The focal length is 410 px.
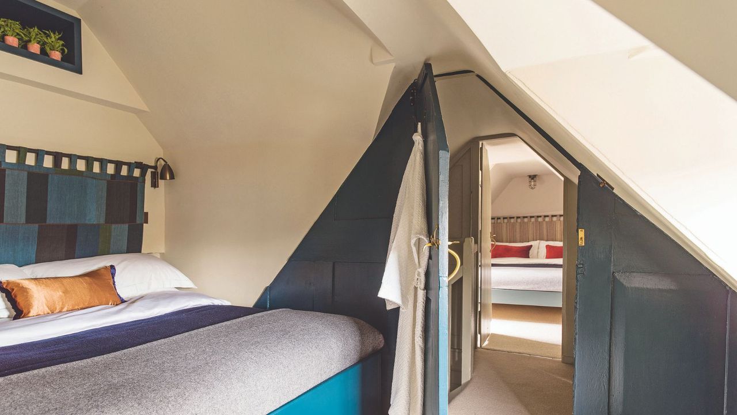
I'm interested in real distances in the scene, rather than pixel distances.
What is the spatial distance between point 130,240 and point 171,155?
73 centimetres

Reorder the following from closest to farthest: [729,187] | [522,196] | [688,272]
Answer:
1. [729,187]
2. [688,272]
3. [522,196]

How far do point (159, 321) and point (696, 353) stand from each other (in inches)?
96.6

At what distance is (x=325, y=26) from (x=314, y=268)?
1.43m

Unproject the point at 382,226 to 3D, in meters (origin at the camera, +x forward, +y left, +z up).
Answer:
(2.42, -0.08, -0.11)

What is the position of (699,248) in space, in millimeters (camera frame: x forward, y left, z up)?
(1578, -1265, -155)

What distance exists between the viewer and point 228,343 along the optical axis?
61.5 inches

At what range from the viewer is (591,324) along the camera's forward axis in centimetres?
202

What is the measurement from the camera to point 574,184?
3367 millimetres

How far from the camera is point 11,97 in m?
2.56

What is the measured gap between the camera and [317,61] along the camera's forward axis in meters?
2.36

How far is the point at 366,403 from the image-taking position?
2.08m

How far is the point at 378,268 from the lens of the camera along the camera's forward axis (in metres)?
2.41

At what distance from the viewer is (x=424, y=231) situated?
6.11ft

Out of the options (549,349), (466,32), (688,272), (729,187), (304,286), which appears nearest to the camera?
(729,187)

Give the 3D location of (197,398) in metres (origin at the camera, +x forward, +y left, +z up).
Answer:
(1.20, 0.50, -0.55)

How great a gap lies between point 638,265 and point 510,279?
138 inches

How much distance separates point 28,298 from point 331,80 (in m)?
1.96

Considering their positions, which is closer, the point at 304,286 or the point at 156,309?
the point at 156,309

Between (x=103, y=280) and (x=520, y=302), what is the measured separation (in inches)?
176

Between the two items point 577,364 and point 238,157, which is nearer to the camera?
point 577,364

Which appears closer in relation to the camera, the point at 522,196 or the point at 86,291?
the point at 86,291

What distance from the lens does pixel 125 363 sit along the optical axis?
1327 mm
